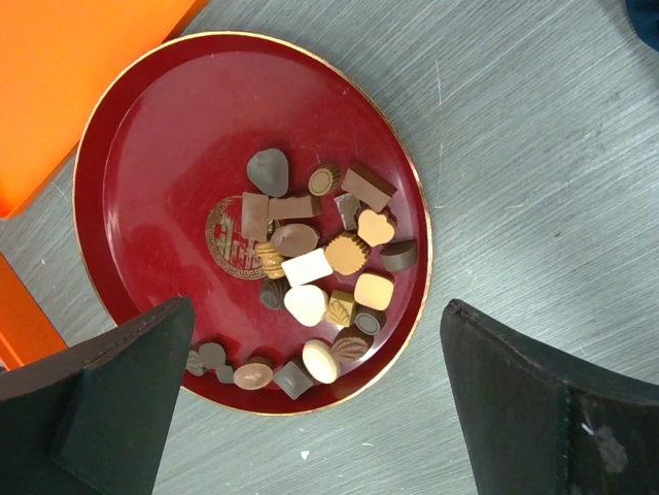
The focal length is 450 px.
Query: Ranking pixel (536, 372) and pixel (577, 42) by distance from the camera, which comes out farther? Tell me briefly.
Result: Pixel (577, 42) is further.
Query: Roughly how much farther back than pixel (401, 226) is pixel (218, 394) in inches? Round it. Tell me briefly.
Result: I'd say 3 inches.
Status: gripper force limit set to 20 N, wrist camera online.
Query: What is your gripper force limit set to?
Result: 20 N
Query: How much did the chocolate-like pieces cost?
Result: I can't tell what they cost from a photo.
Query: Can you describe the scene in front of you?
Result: A round, dark red tray with a gold rim sits on a scratched, silvery metallic surface, holding an assortment of small chocolate-like pieces in brown, tan and cream. Bright orange objects lie at the left, and the two dark jaws of my gripper reach in from the bottom.
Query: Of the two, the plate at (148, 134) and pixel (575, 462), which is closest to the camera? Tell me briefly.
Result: Should be pixel (575, 462).
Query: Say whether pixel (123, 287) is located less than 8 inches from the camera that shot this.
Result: No
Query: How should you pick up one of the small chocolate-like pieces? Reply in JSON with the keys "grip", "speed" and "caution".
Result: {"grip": "light pinch on opposite sides", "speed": "slow", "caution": "avoid crushing it or knocking the neighbouring pieces"}
